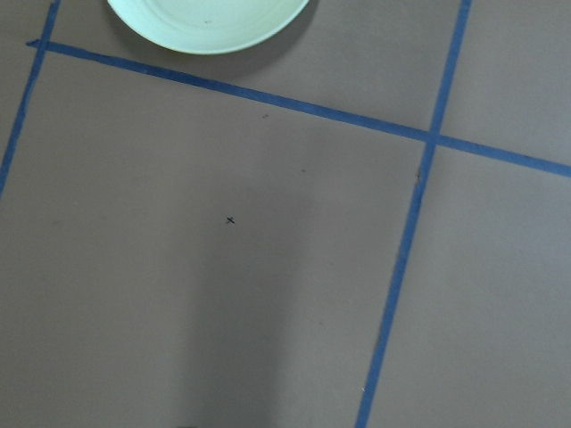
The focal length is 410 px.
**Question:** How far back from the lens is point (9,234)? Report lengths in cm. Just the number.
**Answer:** 41.6

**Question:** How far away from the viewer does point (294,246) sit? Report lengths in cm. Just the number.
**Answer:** 39.7

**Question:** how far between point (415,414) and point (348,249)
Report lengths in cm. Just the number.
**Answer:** 16.3

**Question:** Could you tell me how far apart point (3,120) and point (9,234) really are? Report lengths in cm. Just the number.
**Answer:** 11.9

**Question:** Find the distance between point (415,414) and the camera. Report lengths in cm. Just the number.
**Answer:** 38.0

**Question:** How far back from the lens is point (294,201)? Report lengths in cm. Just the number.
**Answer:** 40.0

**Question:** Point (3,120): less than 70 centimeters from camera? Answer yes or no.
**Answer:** Yes.

